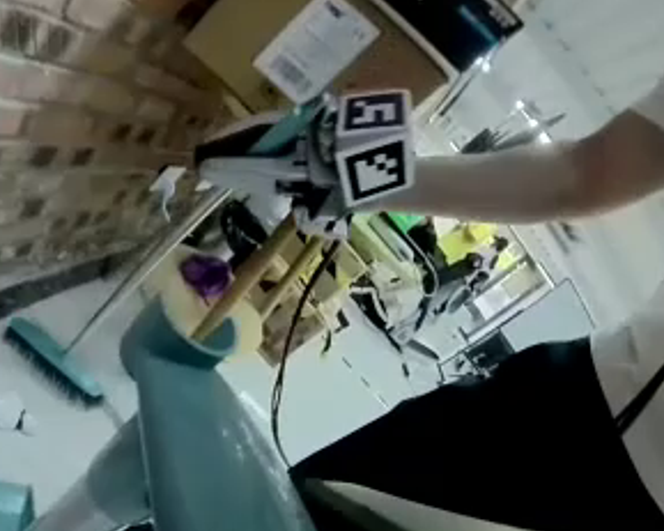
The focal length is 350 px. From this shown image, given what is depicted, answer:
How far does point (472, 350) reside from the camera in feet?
12.27

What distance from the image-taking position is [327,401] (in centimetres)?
170.5

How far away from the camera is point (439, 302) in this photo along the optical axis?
382.4 cm

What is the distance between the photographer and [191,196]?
1052mm

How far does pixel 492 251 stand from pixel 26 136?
4.34m

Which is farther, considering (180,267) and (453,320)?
(453,320)

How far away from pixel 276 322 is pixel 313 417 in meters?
0.57

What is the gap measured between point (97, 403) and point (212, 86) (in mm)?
767

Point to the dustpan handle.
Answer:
(86, 504)

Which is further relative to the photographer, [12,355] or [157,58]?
[12,355]

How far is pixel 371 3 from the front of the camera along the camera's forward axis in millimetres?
426

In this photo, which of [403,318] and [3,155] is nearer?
[3,155]

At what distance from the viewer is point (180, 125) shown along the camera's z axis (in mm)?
716

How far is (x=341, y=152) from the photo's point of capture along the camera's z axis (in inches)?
10.87

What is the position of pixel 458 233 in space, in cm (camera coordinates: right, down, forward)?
(141.6, -38.0, 385.4)

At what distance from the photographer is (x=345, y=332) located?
2.45m

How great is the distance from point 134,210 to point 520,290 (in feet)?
15.76

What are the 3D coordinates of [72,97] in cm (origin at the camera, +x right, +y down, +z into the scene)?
(-37.1, -26.2, 41.6)
